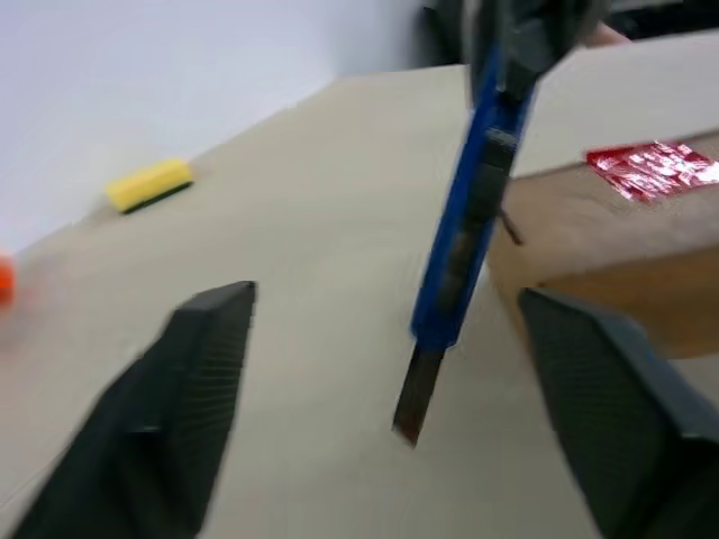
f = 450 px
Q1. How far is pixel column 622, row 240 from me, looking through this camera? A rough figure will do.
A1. About 17 cm.

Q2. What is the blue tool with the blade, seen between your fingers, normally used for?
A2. Cutting things

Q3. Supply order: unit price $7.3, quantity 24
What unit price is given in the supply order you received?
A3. The unit price is $7.3.

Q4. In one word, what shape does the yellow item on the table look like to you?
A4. Rectangular

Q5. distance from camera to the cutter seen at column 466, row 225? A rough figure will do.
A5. About 11 cm.

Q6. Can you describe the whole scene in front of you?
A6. I see a pale tabletop between my two dark gripper fingers, with a blue-handled cutter held upright by something dark above it. A cardboard box with a shiny red wrapper on it is on the right, and a yellow sponge lies further back on the left. Part of a blurry orange object shows at the left edge.

